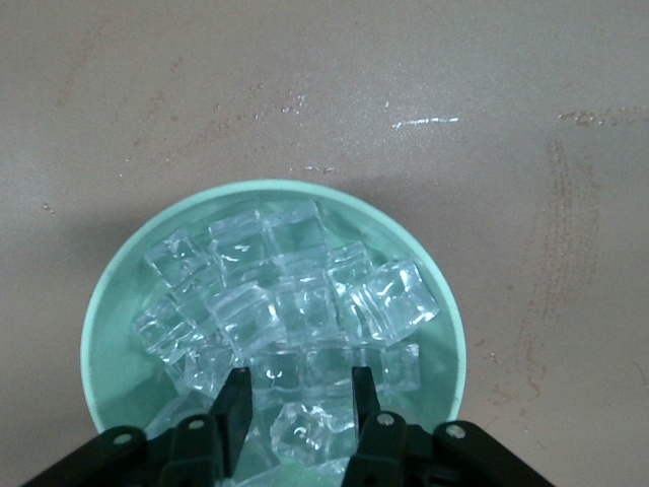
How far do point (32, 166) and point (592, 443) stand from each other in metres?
0.31

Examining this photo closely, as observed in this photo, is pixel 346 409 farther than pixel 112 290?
Yes

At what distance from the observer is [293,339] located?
0.16 m

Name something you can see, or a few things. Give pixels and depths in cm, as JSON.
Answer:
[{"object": "dish", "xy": [117, 294], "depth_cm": 13.8}]

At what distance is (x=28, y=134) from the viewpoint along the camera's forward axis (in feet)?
0.57

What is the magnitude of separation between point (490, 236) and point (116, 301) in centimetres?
16.0

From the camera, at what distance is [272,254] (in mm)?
153

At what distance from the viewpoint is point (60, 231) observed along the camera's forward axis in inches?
7.12

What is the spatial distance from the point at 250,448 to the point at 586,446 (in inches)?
6.88

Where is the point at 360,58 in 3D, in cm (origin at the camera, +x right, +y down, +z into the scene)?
(1.5, -8.1, 17.0)

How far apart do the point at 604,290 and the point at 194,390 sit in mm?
196

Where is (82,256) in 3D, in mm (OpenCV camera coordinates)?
(-115, 5, 183)

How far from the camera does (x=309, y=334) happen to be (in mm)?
158

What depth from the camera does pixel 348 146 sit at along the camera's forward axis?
6.94 inches

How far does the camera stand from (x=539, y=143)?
17.7 cm

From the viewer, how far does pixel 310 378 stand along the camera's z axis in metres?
0.16

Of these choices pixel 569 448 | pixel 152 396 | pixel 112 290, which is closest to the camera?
pixel 112 290

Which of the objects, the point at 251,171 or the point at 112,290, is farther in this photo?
the point at 251,171
